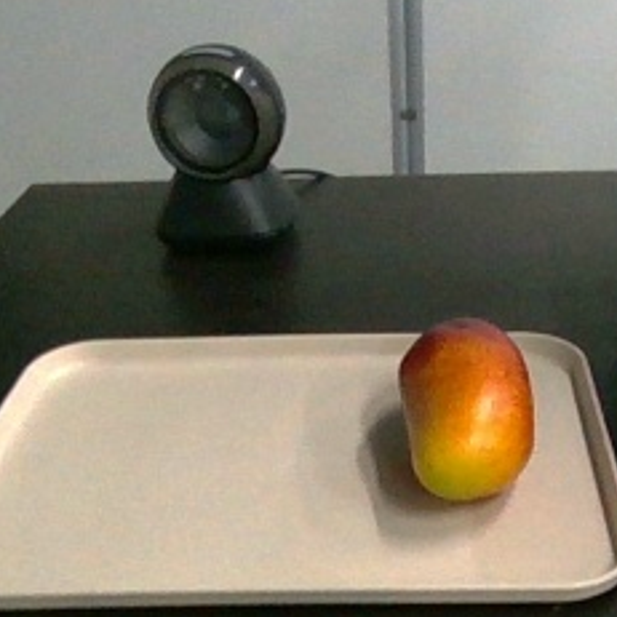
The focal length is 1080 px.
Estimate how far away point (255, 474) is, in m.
0.501
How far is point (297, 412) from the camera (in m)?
0.549
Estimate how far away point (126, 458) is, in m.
0.516
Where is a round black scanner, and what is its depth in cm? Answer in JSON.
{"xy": [220, 140], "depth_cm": 72.7}
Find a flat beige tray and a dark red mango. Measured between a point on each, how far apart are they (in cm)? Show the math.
Flat beige tray: pixel (185, 479), depth: about 50.1 cm
Dark red mango: pixel (466, 409), depth: about 45.7 cm
Gap in the image plane: about 13.3 cm
Depth gap = 50.1 - 45.7 = 4.4 cm
Distance = sqrt(gap in the image plane^2 + depth gap^2) = sqrt(13.3^2 + 4.4^2) = 14.0 cm
